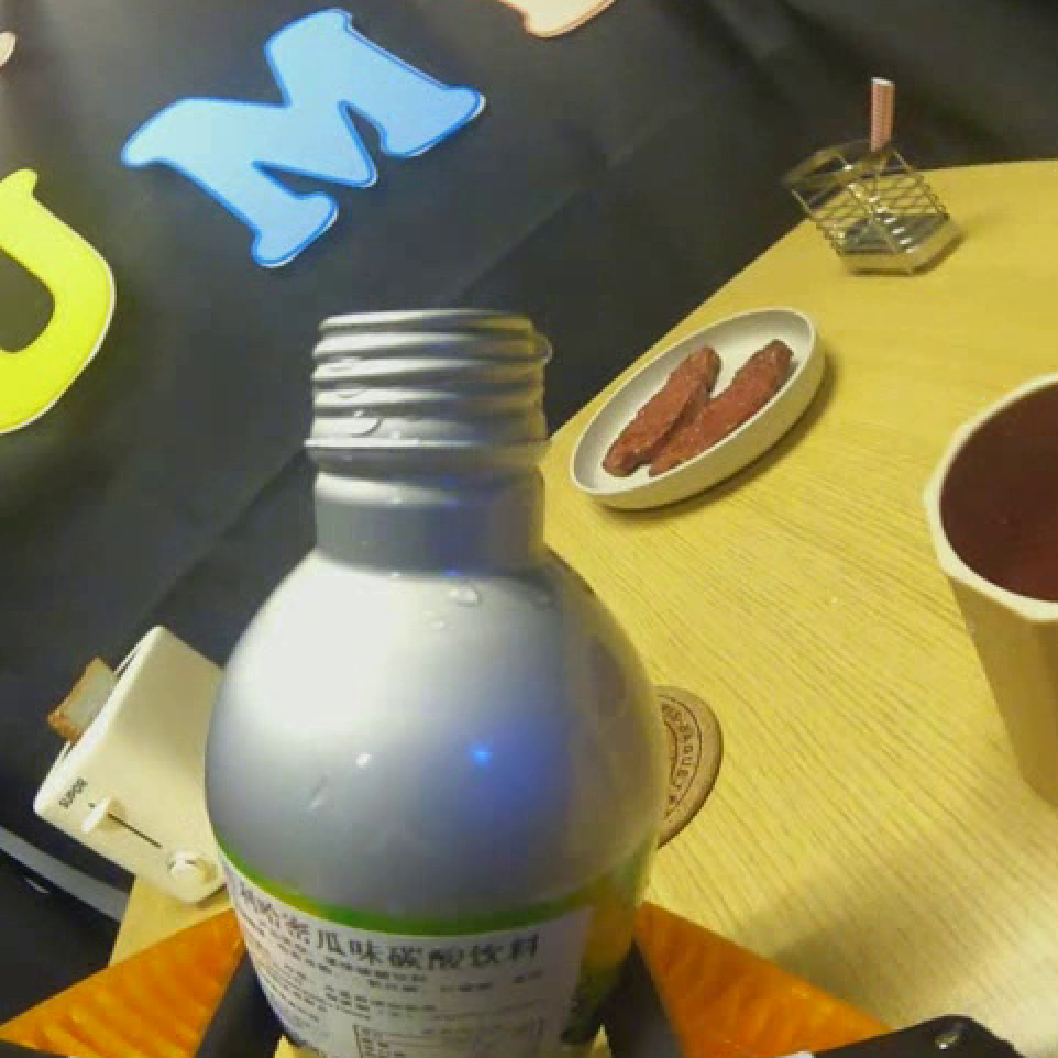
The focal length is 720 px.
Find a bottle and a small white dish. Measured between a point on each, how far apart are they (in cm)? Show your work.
Bottle: pixel (436, 740), depth: about 7.5 cm
Small white dish: pixel (759, 326), depth: about 44.6 cm
Difference across the image: about 34.6 cm
Depth difference = 44.6 - 7.5 = 37.1 cm
Distance = sqrt(difference across the image^2 + depth difference^2) = sqrt(34.6^2 + 37.1^2) = 50.7 cm
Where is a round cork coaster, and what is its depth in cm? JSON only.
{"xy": [691, 722], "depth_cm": 27.7}
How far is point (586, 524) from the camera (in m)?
0.49
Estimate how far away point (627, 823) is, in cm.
8.4
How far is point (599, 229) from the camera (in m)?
0.66
